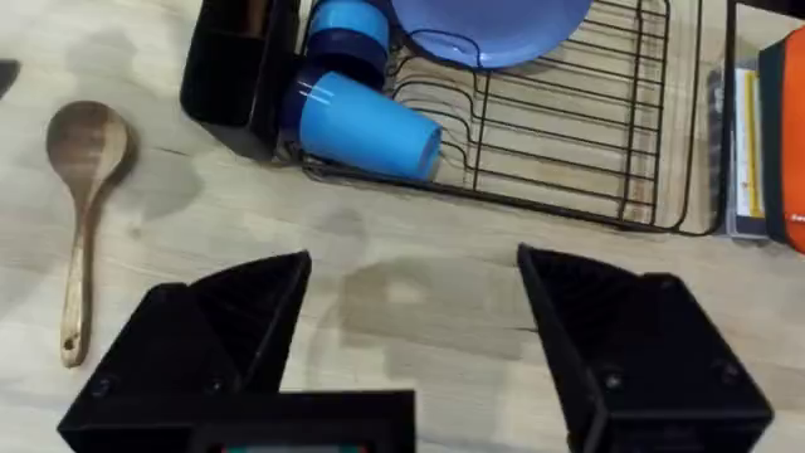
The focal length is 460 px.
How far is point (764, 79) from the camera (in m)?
0.467
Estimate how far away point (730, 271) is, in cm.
48.2
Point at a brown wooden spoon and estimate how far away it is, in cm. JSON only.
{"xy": [88, 131], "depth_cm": 43.3}
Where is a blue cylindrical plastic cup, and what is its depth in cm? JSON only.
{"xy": [350, 126], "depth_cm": 36.9}
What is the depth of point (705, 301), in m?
0.476
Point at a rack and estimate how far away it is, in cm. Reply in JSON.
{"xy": [560, 146], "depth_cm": 48.7}
